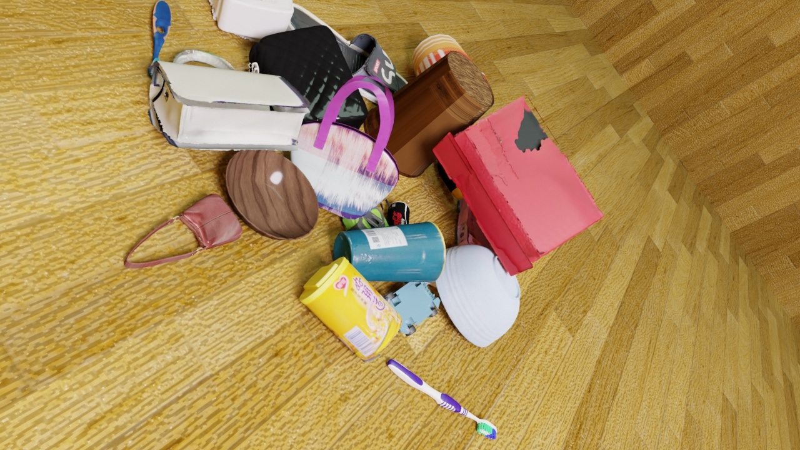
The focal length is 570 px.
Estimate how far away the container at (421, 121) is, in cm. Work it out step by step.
Opposite edges: (388, 149), (482, 73)
Real size ≈ 18.7 cm
Size in pixels = √((482 - 388)² + (149 - 73)²) = 121 px
Distance = focal length · real size / size in pixels = 570 · 18.7 / 121 = 88.1 cm
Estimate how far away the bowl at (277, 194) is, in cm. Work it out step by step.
Opposite edges: (227, 194), (315, 194)
Real size ≈ 9.9 cm
Size in pixels = 315 - 227 = 88 px
Distance = focal length · real size / size in pixels = 570 · 9.9 / 88 = 64.1 cm
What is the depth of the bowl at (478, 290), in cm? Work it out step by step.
Opposite edges: (480, 245), (480, 347)
Real size ≈ 14.4 cm
Size in pixels = 347 - 245 = 102 px
Distance = focal length · real size / size in pixels = 570 · 14.4 / 102 = 80.5 cm
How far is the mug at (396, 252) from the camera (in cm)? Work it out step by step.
Opposite edges: (332, 252), (446, 252)
Real size ≈ 13.8 cm
Size in pixels = 446 - 332 = 114 px
Distance = focal length · real size / size in pixels = 570 · 13.8 / 114 = 69.0 cm
